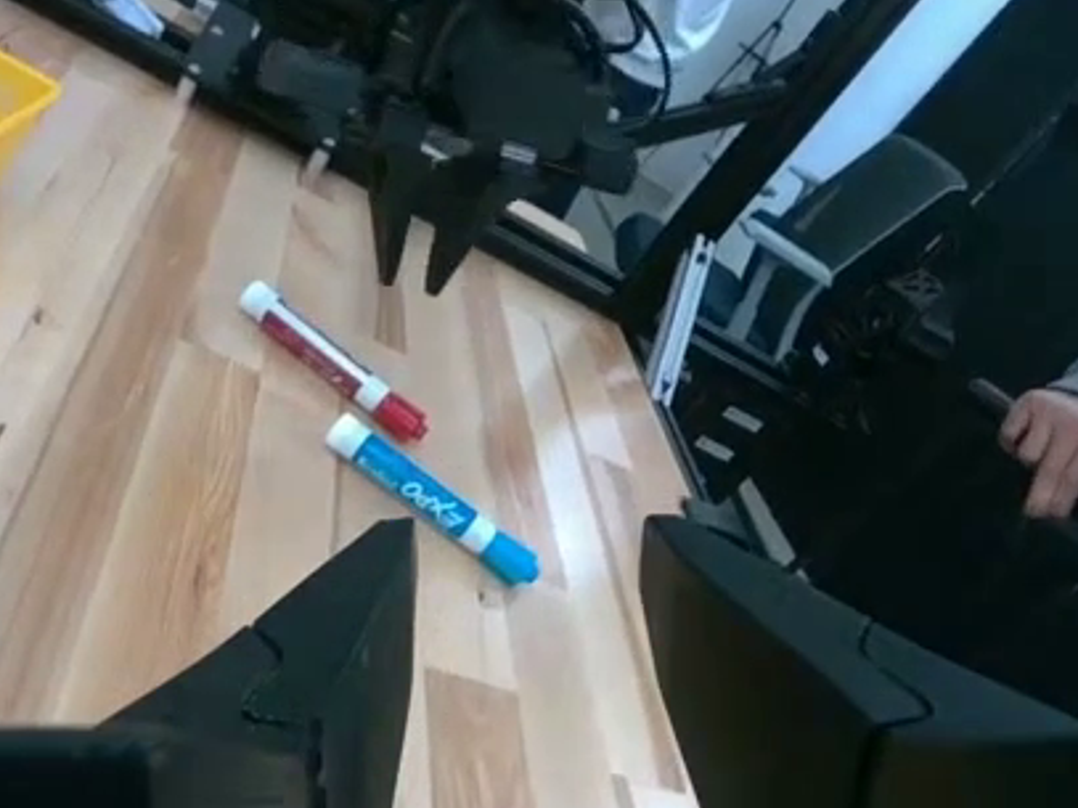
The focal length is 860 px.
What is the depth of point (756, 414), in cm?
85.5
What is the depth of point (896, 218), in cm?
207.0
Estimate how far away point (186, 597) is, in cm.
31.2
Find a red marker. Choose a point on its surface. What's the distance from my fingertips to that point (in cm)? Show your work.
Where the fingertips would meet: pixel (538, 560), depth ≈ 11.0 cm
Red marker: pixel (403, 419), depth ≈ 45.4 cm
Ahead = object depth − fingertip depth = 45.4 − 11.0 = 34.4 cm
Right of the fingertips ≈ -3.9 cm
Down from the fingertips ≈ -1.4 cm
Distance = √(ahead² + right² + down²) = √(34.4² + (-3.9)² + (-1.4)²) = 34.6 cm
